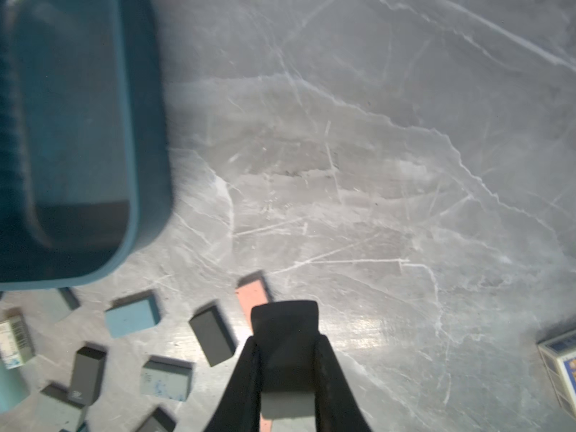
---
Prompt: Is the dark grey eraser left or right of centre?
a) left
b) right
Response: a

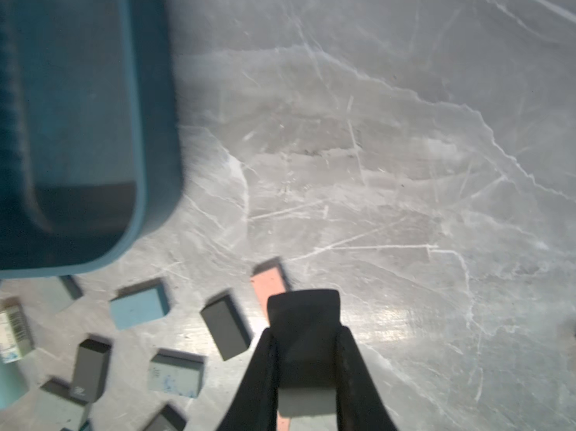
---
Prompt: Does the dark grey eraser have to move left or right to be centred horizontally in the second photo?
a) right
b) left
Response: a

